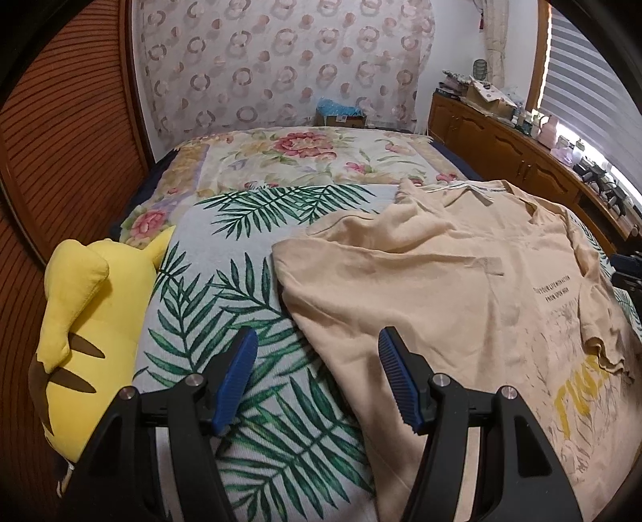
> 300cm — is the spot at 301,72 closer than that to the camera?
Yes.
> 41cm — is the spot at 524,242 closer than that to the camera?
Yes.
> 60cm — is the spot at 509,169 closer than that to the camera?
No.
